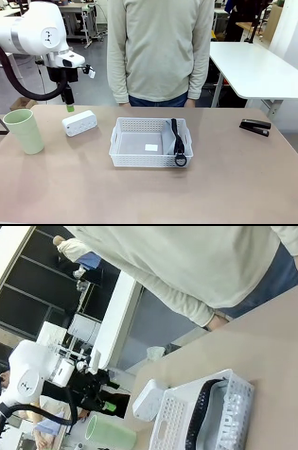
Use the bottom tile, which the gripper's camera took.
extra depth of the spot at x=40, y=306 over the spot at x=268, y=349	409 cm
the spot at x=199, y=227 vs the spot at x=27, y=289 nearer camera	The spot at x=199, y=227
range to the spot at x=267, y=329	78 cm
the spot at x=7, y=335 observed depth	482 cm
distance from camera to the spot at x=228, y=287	81 cm
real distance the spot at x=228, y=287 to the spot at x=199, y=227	18 cm
